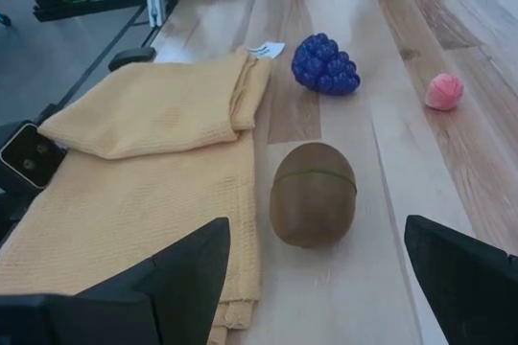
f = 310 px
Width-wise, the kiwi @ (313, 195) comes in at 2 inches.
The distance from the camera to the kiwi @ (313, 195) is 7 inches.
